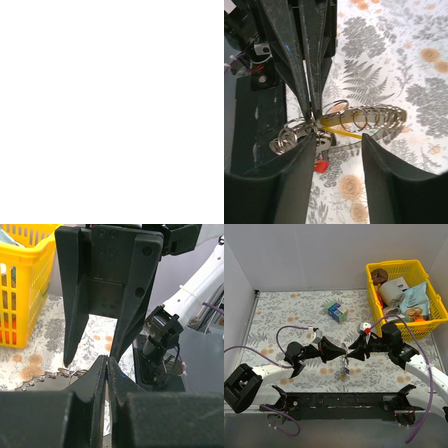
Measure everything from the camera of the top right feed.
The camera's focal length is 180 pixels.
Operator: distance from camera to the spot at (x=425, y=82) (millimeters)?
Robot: About 373mm.
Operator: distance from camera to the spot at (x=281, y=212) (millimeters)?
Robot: About 68mm.
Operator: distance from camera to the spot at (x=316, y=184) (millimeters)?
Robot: About 328mm.
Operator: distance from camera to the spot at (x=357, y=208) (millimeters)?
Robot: About 299mm.
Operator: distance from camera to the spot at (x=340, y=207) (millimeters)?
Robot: About 305mm.
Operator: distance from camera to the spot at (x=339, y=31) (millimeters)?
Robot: About 484mm.
